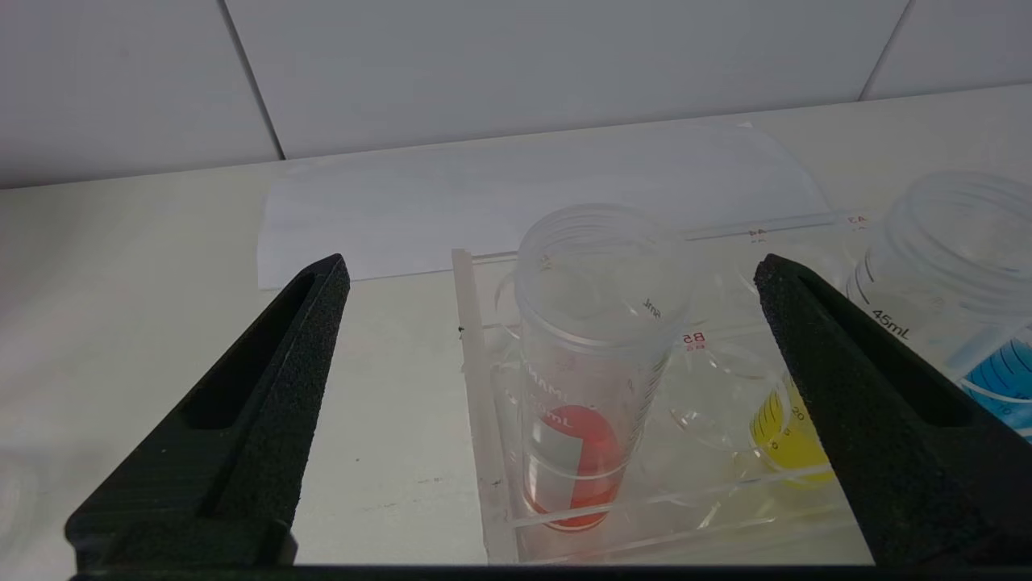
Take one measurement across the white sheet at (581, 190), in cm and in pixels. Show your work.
True span ≈ 31.4 cm
Endpoints: (262, 227), (798, 165)
Span in pixels = √((798 − 262)² + (227 − 165)²) = 540 px
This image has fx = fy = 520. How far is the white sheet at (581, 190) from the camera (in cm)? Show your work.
Depth = focal length × true span ÷ span in pixels = 520 × 31.4 ÷ 540 = 30.2 cm
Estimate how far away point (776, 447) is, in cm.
16.5
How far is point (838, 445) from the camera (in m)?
0.09
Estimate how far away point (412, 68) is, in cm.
30.6
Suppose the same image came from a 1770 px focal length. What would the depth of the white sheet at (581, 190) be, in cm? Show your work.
Depth = focal length × true span ÷ span in pixels = 1770 × 31.4 ÷ 540 = 102.9 cm
